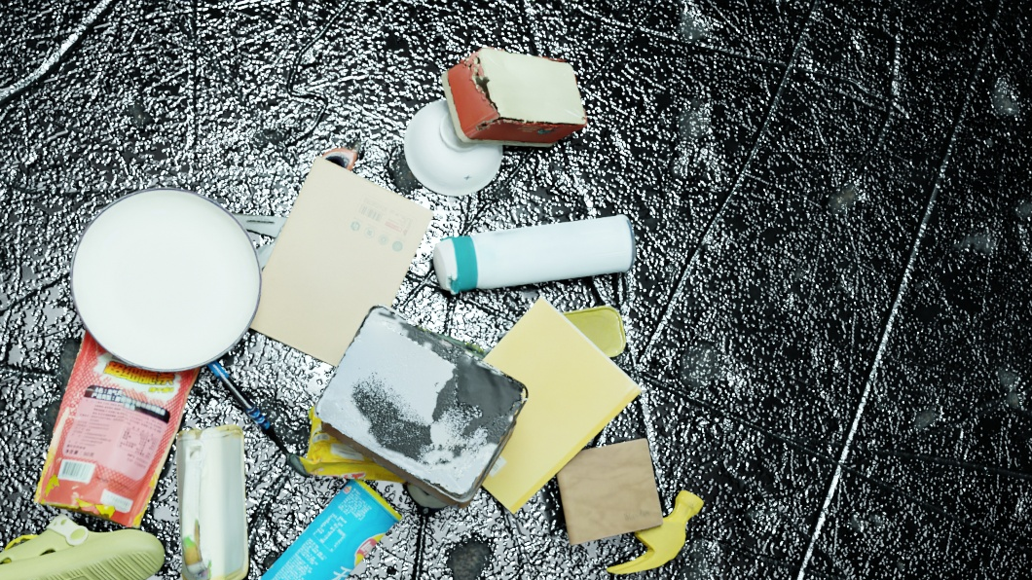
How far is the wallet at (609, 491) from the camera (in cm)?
99.2
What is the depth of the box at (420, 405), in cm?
90.9
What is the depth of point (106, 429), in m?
0.905
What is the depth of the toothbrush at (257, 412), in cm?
97.3
